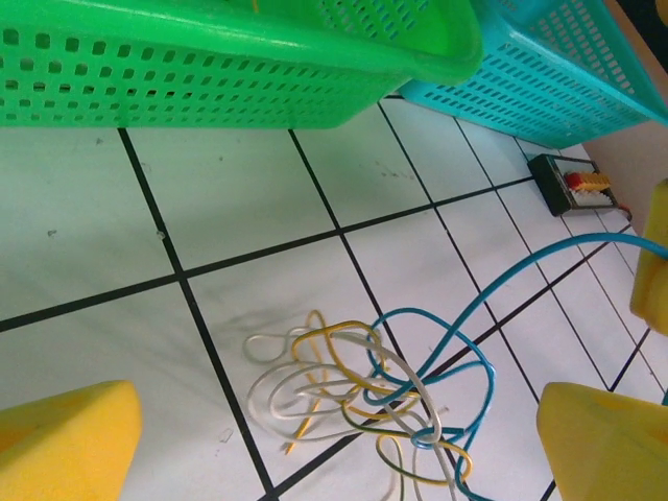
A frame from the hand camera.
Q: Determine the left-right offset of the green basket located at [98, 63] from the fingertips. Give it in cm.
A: 7.8 cm to the left.
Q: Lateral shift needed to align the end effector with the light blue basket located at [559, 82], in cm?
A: 18.3 cm to the right.
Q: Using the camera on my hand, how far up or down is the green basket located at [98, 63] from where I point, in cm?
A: 6.8 cm up.
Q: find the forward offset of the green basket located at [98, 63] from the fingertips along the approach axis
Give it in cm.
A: 7.9 cm.
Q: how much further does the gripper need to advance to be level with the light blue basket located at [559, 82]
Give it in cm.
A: 29.4 cm.
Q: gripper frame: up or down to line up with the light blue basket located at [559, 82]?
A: Up.
